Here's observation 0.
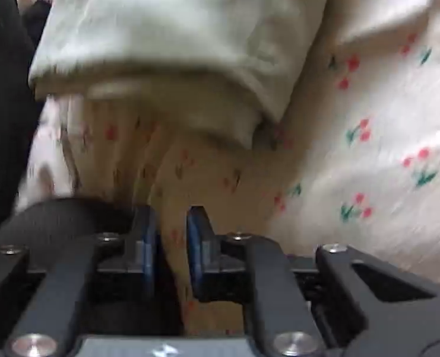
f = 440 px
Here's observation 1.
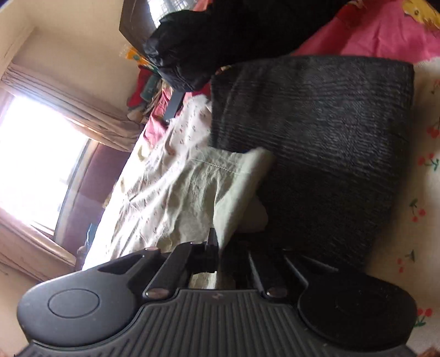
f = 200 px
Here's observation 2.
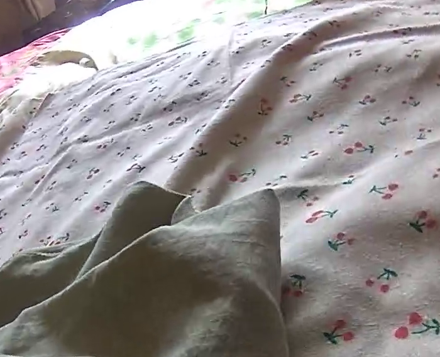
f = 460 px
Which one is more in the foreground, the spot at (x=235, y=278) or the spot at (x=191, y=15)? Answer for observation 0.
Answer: The spot at (x=235, y=278)
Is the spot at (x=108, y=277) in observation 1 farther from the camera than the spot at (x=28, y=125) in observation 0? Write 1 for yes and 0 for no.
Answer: 0
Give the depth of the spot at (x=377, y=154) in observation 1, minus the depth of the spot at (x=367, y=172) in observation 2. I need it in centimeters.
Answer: -16.9 centimeters
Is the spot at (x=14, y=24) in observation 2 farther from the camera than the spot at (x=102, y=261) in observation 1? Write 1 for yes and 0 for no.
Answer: 1
